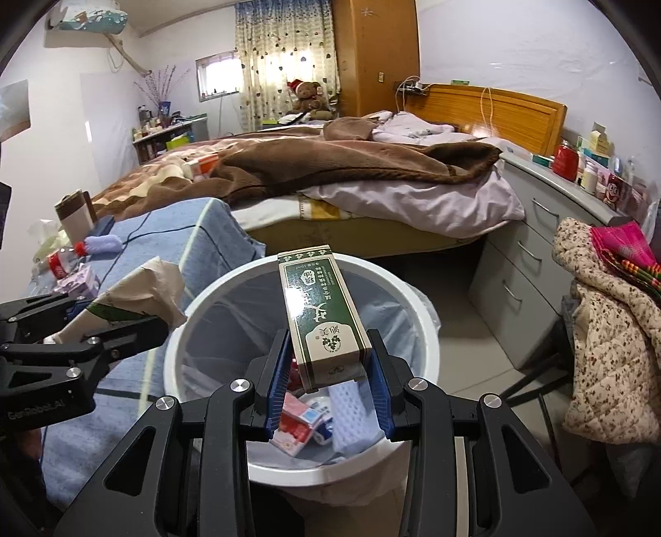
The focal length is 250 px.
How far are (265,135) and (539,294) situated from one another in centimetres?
167.0

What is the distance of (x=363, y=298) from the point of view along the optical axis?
0.278 meters

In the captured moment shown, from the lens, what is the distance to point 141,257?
0.330 meters

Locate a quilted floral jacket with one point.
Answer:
(607, 351)

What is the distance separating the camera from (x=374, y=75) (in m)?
1.494

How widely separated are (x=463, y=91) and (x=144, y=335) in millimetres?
1643

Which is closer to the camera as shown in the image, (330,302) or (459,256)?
(330,302)

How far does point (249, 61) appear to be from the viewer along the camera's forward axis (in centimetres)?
178.7

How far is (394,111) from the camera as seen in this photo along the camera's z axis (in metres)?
1.676

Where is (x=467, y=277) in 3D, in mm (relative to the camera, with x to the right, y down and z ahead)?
(618, 11, 976)

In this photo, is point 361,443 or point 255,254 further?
point 255,254

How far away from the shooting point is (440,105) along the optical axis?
1.241 metres

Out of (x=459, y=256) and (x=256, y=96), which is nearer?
(x=459, y=256)

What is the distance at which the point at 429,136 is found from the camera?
102.8 centimetres

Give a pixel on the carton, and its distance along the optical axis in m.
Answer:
[320,314], 0.108 m

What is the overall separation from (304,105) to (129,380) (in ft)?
8.690

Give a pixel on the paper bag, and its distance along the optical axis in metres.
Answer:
(141,289), 0.112 metres

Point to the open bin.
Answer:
[430, 355]

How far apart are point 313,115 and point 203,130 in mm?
1148

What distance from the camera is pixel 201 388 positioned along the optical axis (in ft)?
0.679

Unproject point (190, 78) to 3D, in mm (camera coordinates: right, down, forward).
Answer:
(-1401, -2061, 1799)
